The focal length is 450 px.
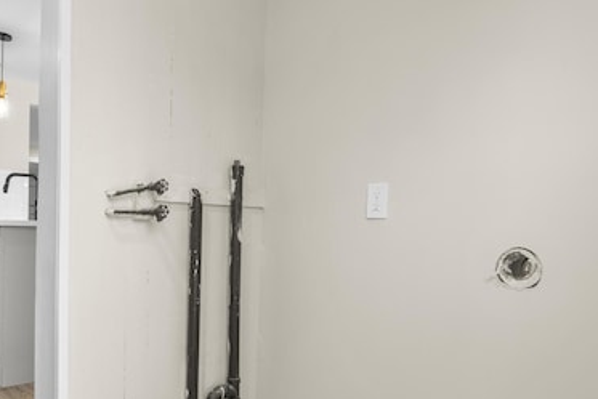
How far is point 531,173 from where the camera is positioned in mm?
1391

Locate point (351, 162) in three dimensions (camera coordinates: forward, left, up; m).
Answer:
(1.78, -0.19, 0.13)

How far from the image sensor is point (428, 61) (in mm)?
1613

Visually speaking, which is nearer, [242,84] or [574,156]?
[574,156]

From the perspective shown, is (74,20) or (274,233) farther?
(274,233)

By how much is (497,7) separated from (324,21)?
652 mm

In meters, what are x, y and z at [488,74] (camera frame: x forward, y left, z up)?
(1.49, -0.54, 0.36)

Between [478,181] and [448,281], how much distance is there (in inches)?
12.6

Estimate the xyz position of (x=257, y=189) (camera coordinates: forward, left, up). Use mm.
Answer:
(2051, 199, 39)

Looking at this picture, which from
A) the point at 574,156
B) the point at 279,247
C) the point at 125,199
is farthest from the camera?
the point at 279,247

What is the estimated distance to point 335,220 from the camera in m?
1.80

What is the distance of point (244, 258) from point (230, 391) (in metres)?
0.58

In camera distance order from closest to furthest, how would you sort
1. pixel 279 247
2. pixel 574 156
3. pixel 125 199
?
pixel 574 156, pixel 125 199, pixel 279 247

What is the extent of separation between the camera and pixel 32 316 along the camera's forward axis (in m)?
2.32

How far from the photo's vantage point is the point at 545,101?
54.5 inches

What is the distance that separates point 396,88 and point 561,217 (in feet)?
2.17

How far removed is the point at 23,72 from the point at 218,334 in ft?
11.3

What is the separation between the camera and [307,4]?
198 cm

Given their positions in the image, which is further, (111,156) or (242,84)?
(242,84)

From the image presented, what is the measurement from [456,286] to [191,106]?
116cm

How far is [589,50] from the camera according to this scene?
1.33m

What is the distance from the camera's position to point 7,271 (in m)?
2.24

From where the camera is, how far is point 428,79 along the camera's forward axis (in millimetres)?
1607
